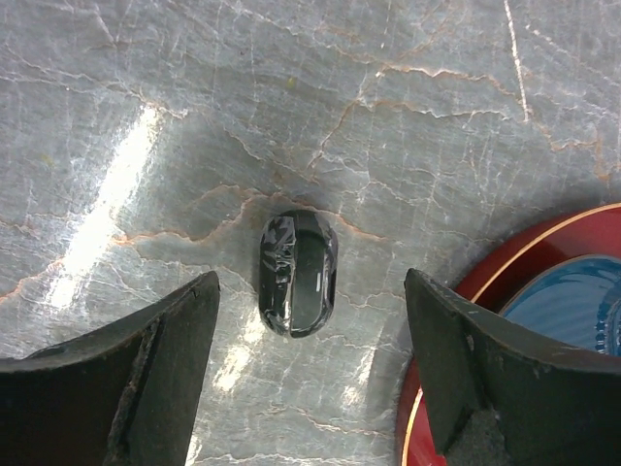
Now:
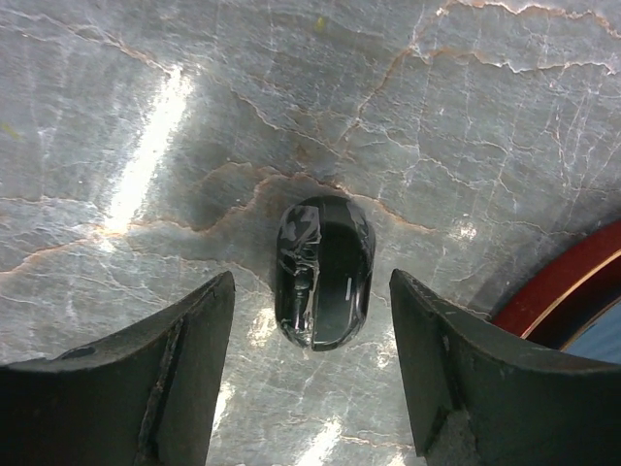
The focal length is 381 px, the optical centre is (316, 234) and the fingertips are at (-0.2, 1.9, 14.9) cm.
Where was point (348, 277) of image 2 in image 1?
[318, 272]
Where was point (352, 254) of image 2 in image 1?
[321, 253]
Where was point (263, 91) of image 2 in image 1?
[248, 131]
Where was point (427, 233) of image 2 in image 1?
[379, 241]
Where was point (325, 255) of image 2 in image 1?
[299, 255]
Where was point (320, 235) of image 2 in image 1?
[295, 238]
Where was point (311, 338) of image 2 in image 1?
[290, 324]
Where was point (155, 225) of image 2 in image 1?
[160, 236]
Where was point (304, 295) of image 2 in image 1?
[283, 287]
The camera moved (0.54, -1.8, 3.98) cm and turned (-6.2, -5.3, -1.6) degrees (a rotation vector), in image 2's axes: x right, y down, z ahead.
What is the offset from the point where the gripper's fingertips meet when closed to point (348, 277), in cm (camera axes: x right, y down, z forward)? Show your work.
Match in image 1: (318, 272)
Lens distortion: small
With the camera's turn undone = (318, 272) rotated by (6.2, 5.3, 1.6) degrees = (353, 231)
Shift in y = 231 − 277 = -46 px
Pixels from centre = 231 − 234 = -3 px
Depth = (focal length × move down − pixels from centre × move ahead) / shift = (381 × (-1.8) − (-3) × 3.98) / (-46) = (-685.8 − (-11.94)) / (-46) = -673.86 / (-46) = 14.6 cm
Right of the camera = (x − centre x) × depth / focal length = (348 − 316) × 14.6 / 381 = 1.2 cm
Down from the camera = (y − centre y) × depth / focal length = (277 − 234) × 14.6 / 381 = 1.6 cm
From the fingertips = (right, down, depth) − fingertips = (1.2, 1.6, 14.6) − (-0.2, 1.9, 14.9) = (1.4, -0.3, -0.3) cm
If I closed now, would that point be between the fingertips? yes
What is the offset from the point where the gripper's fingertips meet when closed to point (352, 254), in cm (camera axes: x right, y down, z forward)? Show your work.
Match in image 1: (321, 253)
Lens distortion: small
With the camera's turn undone = (321, 253) rotated by (6.2, 5.3, 1.6) degrees = (356, 212)
Shift in y = 212 − 254 = -42 px
Pixels from centre = 212 − 234 = -22 px
Depth = (focal length × move down − pixels from centre × move ahead) / shift = (381 × (-1.8) − (-22) × 3.98) / (-42) = (-685.8 − (-87.56)) / (-42) = -598.24 / (-42) = 14.2 cm
Right of the camera = (x − centre x) × depth / focal length = (352 − 316) × 14.2 / 381 = 1.3 cm
Down from the camera = (y − centre y) × depth / focal length = (254 − 234) × 14.2 / 381 = 0.7 cm
From the fingertips = (right, down, depth) − fingertips = (1.3, 0.7, 14.2) − (-0.2, 1.9, 14.9) = (1.5, -1.2, -0.7) cm
If I closed now, would that point be between the fingertips? maybe
